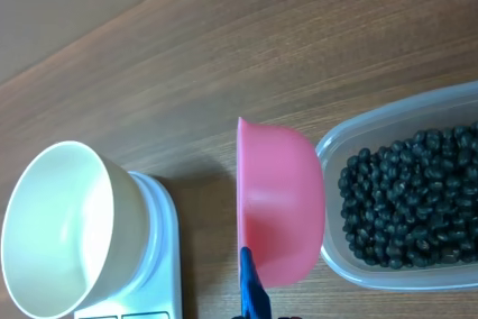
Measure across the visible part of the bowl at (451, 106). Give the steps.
Actual span ≈ 12.1 cm
Edge pixels: (439, 90), (476, 287)
Span in pixels = √((476 - 439)² + (287 - 90)²) = 200 px
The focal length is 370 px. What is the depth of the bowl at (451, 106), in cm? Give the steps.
Depth = focal length × actual span / span in pixels = 370 × 12.1 / 200 = 22.4 cm
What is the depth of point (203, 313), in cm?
36.8
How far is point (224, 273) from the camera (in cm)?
36.5
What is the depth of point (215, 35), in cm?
42.6
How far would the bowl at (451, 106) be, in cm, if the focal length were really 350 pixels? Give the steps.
Depth = focal length × actual span / span in pixels = 350 × 12.1 / 200 = 21.2 cm
